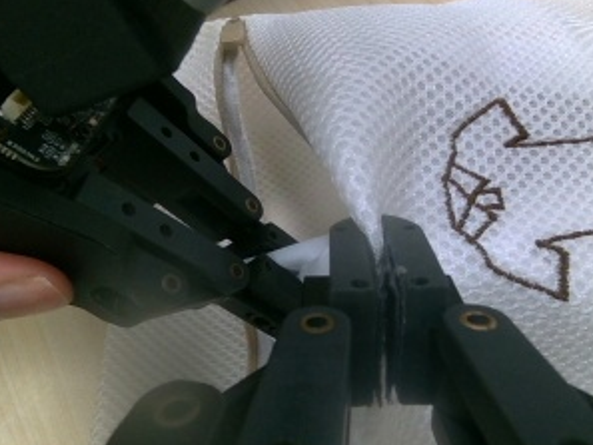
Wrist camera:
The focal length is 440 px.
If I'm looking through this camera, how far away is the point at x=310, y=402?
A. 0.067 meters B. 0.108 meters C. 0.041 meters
A. 0.067 meters
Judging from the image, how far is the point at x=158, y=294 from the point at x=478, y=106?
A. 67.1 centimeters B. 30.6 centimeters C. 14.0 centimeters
C. 14.0 centimeters
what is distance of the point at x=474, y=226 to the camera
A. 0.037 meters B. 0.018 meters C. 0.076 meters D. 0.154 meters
D. 0.154 meters
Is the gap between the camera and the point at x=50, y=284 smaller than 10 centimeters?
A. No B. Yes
B. Yes
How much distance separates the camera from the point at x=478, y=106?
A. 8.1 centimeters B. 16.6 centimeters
B. 16.6 centimeters
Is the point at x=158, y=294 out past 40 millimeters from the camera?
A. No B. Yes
B. Yes
